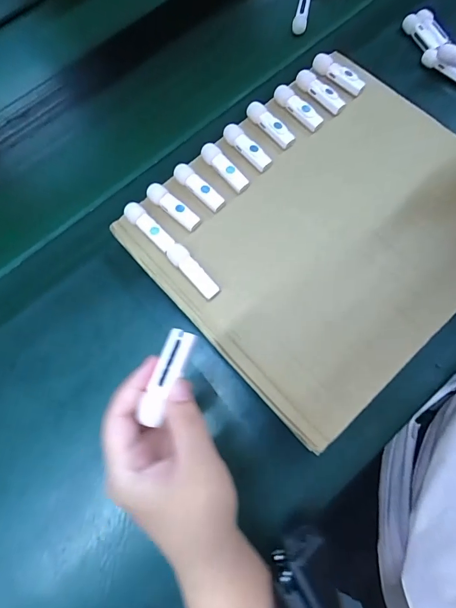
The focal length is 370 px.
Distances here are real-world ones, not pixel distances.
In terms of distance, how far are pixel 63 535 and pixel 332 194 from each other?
16.97 inches

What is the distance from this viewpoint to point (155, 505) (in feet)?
0.718

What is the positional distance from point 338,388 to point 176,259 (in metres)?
0.193

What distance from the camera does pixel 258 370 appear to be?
0.347 m

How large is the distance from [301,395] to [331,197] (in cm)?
20.4

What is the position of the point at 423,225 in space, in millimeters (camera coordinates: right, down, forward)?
(197, -80, 380)

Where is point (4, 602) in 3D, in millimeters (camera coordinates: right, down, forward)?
(-203, 270, 346)

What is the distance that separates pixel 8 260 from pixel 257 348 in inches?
12.89

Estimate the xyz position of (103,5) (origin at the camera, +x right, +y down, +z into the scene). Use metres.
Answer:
(-0.221, -0.528, 0.633)

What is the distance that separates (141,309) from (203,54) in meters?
0.412

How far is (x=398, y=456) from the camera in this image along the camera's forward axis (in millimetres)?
424

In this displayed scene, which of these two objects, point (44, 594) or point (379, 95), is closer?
point (44, 594)

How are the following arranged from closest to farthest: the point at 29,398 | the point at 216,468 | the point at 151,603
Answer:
the point at 216,468
the point at 151,603
the point at 29,398

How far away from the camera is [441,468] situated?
28.3cm

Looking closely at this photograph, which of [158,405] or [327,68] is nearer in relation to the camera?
[158,405]

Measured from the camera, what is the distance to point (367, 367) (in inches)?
13.54

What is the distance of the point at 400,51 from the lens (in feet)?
1.588

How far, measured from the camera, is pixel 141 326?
1.314ft

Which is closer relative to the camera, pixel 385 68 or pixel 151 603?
pixel 151 603

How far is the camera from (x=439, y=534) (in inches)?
9.47

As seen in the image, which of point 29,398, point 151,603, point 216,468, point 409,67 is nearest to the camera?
point 216,468

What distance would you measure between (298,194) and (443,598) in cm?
33.1

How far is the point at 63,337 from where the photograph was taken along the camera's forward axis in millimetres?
407
